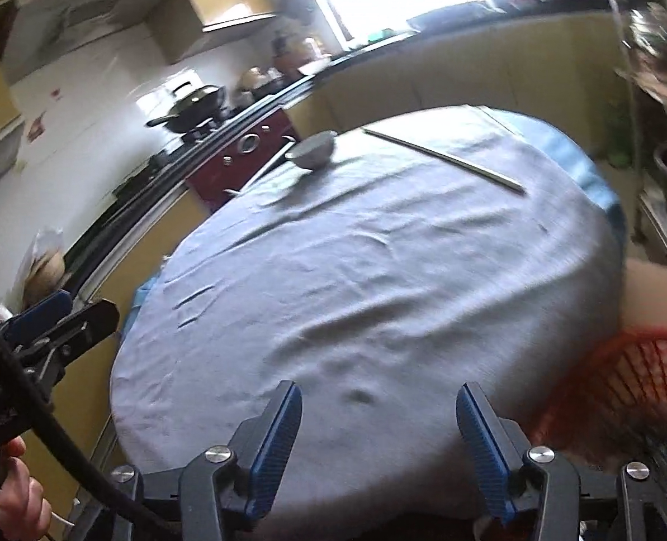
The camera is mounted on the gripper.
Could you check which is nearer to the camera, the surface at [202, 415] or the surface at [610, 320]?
surface at [610, 320]

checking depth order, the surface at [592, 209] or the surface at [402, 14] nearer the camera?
surface at [592, 209]

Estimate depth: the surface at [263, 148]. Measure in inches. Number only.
44.6

